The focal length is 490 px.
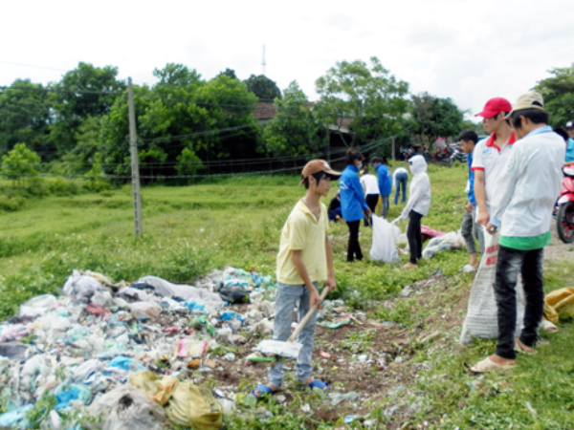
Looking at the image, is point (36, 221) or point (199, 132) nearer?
point (36, 221)

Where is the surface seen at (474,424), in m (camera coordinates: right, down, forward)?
(1.13, 1.26, 2.93)

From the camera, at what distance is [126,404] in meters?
3.46

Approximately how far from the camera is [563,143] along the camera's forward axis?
322cm

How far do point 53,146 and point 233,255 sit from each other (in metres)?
43.7

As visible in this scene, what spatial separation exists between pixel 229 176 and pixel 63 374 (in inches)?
1286

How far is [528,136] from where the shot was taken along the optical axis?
10.7ft

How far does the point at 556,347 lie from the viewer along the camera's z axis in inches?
140

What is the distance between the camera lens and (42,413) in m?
3.46

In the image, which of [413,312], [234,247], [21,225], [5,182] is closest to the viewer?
[413,312]

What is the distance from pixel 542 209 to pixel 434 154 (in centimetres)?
3606

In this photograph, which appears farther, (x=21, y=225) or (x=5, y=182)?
(x=5, y=182)

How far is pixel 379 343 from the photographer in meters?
5.02

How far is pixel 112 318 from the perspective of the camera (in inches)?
203

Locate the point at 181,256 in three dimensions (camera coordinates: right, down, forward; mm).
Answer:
(-1597, 629, 7359)

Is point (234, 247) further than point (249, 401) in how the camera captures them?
Yes

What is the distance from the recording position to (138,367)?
4.23m

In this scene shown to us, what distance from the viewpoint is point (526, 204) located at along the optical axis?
323 cm

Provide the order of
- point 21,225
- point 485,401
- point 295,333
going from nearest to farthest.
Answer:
point 485,401
point 295,333
point 21,225

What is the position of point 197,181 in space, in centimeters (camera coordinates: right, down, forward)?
(-666, -253, 3625)

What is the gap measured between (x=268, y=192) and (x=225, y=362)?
25818 mm

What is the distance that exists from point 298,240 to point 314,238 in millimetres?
187

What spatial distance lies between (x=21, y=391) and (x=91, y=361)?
1.76ft
